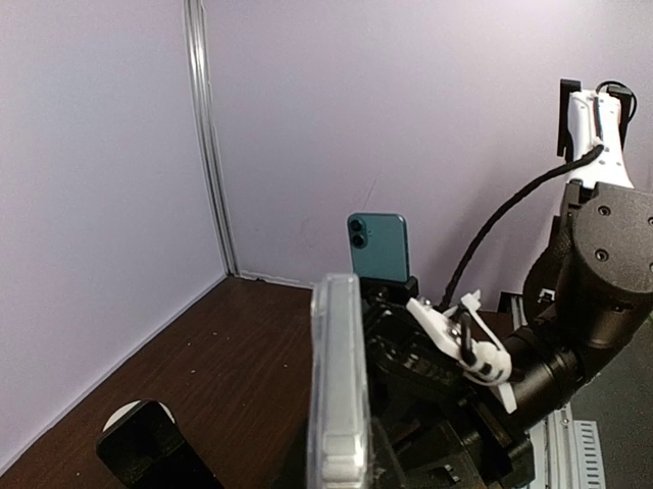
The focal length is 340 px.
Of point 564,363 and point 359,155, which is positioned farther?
point 359,155

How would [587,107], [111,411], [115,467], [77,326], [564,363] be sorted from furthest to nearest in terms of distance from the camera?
[77,326] → [111,411] → [587,107] → [115,467] → [564,363]

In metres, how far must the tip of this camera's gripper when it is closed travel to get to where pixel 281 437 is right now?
0.41

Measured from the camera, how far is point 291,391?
0.52m

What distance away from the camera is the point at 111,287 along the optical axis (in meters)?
0.59

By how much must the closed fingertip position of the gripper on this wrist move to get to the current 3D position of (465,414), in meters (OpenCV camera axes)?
(0.068, 0.031, 0.067)

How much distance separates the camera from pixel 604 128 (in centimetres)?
24.9

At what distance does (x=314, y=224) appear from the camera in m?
0.81

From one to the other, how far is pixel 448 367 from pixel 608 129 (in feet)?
0.98

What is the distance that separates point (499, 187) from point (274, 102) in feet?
1.68

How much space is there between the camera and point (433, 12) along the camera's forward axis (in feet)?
1.68

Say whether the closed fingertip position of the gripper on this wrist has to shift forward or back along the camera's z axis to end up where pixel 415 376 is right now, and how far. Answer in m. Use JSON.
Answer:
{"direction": "forward", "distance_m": 0.036}

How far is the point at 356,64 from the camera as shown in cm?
61.3

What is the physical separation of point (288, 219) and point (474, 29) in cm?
59.3

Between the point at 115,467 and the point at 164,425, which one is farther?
the point at 164,425

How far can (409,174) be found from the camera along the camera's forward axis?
673 millimetres

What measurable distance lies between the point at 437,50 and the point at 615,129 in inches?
15.99

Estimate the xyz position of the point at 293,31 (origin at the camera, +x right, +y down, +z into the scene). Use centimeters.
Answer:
(-9.1, -47.8, 62.3)

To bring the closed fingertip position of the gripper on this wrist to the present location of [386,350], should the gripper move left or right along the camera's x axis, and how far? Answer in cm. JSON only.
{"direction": "right", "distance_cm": 1.8}

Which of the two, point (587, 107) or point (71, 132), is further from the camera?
point (71, 132)

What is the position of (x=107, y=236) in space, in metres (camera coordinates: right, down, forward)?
(-0.450, -0.036, 0.576)

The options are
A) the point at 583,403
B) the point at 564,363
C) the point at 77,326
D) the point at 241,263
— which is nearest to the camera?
the point at 564,363

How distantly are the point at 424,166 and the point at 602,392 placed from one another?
0.53 m

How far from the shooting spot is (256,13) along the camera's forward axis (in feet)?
2.07

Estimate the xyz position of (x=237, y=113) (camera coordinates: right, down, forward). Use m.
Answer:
(-0.237, -0.340, 0.756)

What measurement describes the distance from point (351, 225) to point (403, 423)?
25.2cm

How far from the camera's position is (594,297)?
0.408 feet
